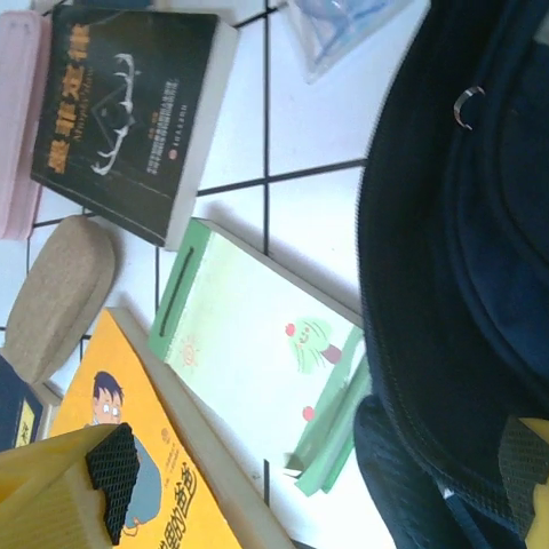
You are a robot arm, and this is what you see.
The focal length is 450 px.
required lateral move for the pale green notepad: Left
Up/down (gripper camera) from the gripper's centerline to the backpack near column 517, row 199: Up
the backpack sideways distance from gripper: Right by 2.9 inches
lateral correction for the pink pencil case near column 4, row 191: Left by 10.8 inches
forward distance from the fingertips along the tool axis to the backpack: 3.7 inches
axial distance tip to the pale green notepad: 5.3 inches
